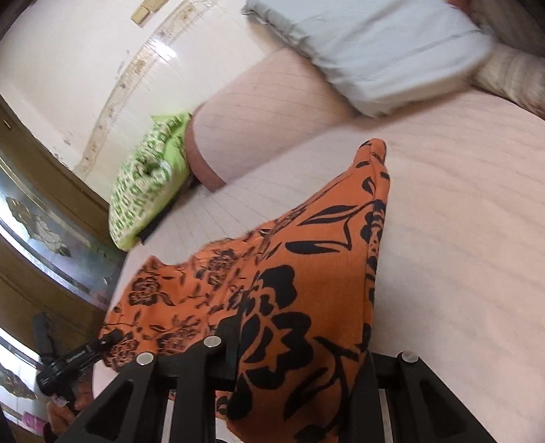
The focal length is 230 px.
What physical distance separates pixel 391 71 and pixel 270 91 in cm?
29.3

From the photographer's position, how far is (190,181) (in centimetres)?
71.0

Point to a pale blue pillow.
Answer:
(373, 41)

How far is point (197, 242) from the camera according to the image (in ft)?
1.650

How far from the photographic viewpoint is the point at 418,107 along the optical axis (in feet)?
1.047

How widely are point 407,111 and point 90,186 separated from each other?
1.549 meters

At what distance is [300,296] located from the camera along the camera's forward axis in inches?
2.75

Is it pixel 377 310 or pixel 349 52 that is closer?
pixel 377 310

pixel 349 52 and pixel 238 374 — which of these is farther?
pixel 349 52

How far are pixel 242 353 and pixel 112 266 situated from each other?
4.543ft

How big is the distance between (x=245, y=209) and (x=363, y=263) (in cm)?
39.5

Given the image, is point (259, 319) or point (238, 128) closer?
point (259, 319)

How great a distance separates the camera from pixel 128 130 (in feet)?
2.877

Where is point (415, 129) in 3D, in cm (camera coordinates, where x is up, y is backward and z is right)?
(15.3, -29.1, 23.0)

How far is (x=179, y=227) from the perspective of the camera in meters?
0.629

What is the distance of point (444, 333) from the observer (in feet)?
0.427

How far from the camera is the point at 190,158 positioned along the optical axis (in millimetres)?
633

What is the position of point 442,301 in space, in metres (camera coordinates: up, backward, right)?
(-0.067, -0.148, 0.150)

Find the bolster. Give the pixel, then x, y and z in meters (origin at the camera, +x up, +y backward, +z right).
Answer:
[263,115], at (0.256, -0.502, -0.022)
